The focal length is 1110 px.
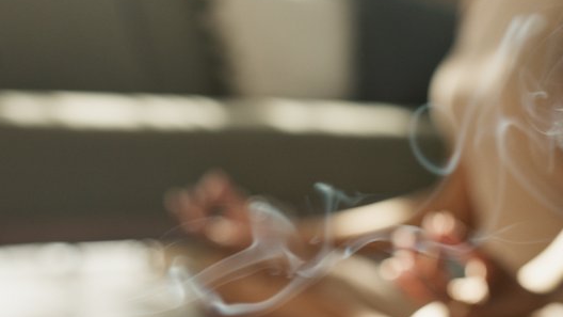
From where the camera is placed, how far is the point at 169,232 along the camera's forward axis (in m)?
1.40

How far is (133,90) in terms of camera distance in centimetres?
214

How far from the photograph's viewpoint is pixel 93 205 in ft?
4.97

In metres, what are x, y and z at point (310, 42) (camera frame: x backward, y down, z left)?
(-2.35, -0.25, -0.06)

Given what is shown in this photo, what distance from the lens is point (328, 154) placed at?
1.82 m

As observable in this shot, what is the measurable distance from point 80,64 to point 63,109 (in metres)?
0.51

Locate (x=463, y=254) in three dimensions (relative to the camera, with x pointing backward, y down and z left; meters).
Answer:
(-0.65, 0.06, -0.11)

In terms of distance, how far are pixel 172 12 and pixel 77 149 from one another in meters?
0.81

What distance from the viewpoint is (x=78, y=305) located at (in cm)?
230

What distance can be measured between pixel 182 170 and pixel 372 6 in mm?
1046

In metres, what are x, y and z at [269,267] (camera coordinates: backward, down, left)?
(-1.10, 0.11, 0.01)

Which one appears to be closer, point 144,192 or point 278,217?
point 278,217

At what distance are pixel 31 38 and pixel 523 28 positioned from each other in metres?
1.38

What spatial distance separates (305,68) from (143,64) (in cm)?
35

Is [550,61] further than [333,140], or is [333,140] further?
[333,140]

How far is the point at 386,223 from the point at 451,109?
0.15m

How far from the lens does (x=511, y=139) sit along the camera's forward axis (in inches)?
31.0

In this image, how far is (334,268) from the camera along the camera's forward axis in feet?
3.62

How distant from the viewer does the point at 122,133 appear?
155 cm

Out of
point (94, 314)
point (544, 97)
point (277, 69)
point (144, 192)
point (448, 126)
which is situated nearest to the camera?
point (544, 97)

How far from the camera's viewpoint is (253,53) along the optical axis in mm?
2237

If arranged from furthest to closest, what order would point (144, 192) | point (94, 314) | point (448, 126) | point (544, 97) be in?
point (94, 314) → point (144, 192) → point (448, 126) → point (544, 97)

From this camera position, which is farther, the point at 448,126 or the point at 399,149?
the point at 399,149
